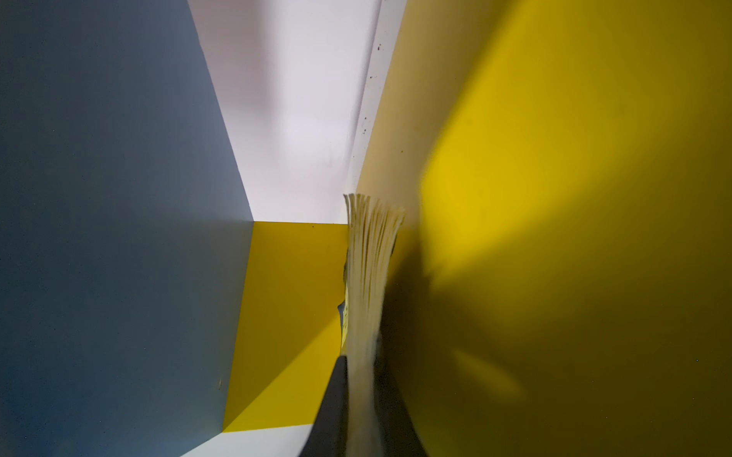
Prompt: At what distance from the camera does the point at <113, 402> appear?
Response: 10 cm

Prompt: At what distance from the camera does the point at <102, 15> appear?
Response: 8 cm

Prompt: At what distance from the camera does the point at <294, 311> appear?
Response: 29 cm

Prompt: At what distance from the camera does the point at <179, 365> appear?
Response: 15 cm

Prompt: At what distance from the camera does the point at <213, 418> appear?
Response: 21 cm

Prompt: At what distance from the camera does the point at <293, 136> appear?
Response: 41 cm

